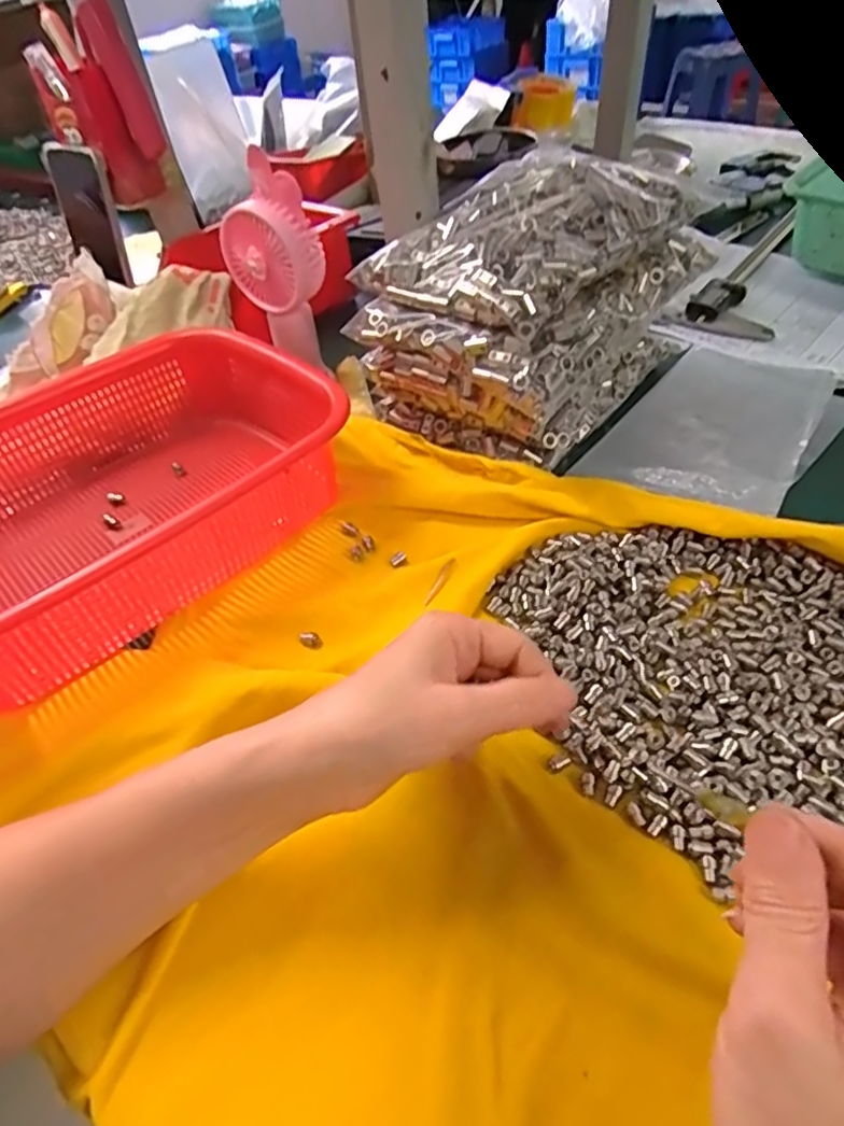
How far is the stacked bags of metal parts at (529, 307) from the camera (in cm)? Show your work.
Endpoints: (384, 420), (701, 198)
Real span ≈ 27.6 cm
Apparent span = √((701 - 384)² + (420 - 198)²) = 387 px
Focal length ≈ 630 px
Depth = focal length × real span / apparent span = 630 × 27.6 / 387 = 44.9 cm
